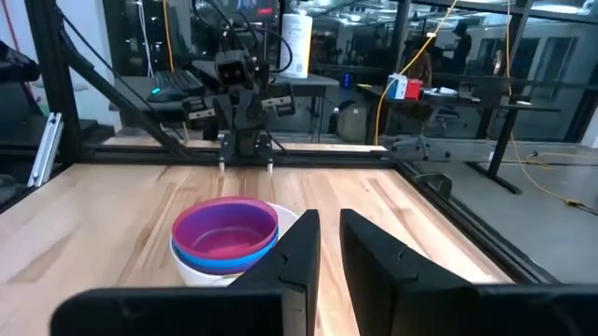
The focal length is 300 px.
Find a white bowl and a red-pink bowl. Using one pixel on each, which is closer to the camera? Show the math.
White bowl: pixel (196, 279), depth ≈ 29.1 cm
Red-pink bowl: pixel (210, 236), depth ≈ 38.3 cm
Depths: 29.1 < 38.3
Closer: white bowl
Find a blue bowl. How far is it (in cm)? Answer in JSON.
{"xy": [227, 266], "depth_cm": 29.3}
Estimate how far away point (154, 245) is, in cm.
41.2
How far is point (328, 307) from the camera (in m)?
0.340
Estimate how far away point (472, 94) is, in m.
2.870
